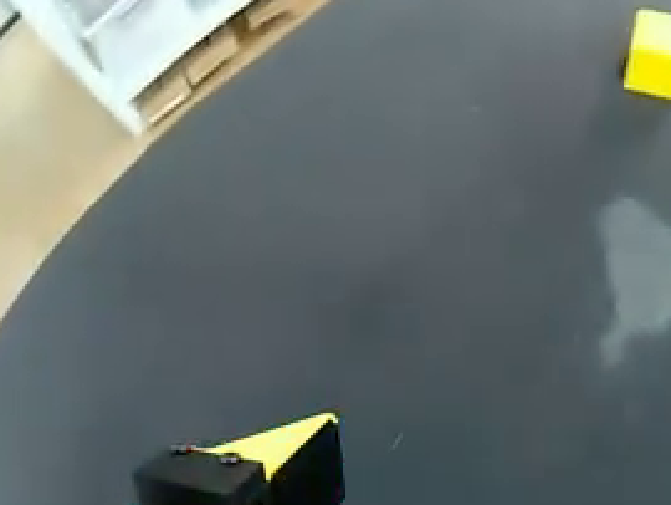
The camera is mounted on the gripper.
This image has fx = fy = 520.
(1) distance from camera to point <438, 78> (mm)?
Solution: 261 mm
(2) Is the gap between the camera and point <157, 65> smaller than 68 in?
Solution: yes
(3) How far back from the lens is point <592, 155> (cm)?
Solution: 21 cm
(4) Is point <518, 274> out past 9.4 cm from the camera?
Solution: yes
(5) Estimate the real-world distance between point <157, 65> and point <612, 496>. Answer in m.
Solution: 1.44 m
